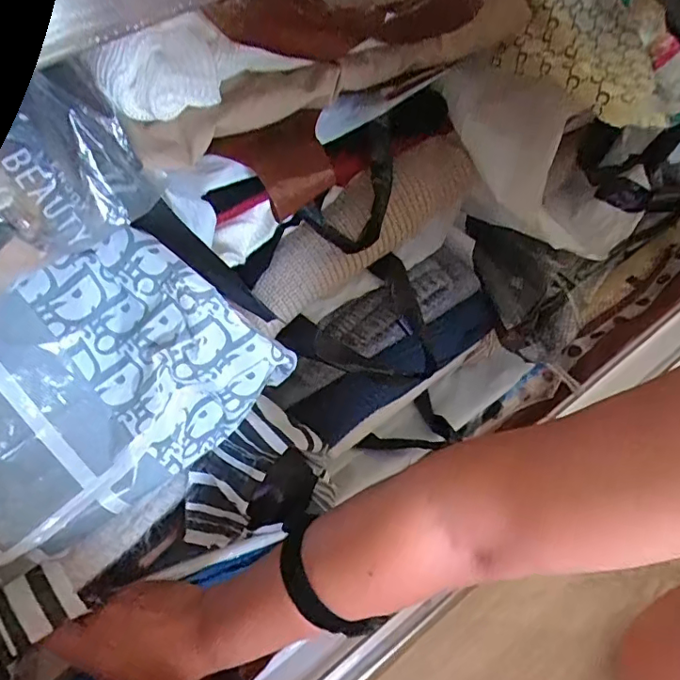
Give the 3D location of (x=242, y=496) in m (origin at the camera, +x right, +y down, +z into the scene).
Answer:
(-0.078, 0.124, 0.423)

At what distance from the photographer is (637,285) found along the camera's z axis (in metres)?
0.698

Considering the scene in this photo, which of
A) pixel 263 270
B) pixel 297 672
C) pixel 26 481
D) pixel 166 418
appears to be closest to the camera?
pixel 26 481

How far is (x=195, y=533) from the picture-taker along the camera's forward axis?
45.5cm

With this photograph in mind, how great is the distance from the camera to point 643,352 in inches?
24.77

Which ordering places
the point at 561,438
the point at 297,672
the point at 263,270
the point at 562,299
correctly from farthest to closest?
the point at 562,299 → the point at 297,672 → the point at 263,270 → the point at 561,438

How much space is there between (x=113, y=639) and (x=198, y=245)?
29.3 centimetres

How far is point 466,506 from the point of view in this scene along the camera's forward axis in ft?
0.903

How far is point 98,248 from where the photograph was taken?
0.302 metres

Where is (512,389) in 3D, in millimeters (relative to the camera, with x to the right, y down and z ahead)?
(196, 57, 604)

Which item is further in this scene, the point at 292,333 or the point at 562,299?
the point at 562,299

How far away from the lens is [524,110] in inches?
17.17

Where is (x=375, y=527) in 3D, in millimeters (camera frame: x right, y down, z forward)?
(21, 107, 305)

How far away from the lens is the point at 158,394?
310mm

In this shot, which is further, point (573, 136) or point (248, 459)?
point (573, 136)

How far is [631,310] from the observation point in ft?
2.152

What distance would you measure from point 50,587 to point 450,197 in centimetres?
43.7

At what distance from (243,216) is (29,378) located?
0.179 m

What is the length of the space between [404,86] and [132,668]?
45.9cm

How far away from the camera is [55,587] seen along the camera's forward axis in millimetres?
373

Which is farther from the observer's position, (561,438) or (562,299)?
(562,299)

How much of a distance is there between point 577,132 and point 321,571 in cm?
41.2

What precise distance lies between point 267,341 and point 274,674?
0.327 metres
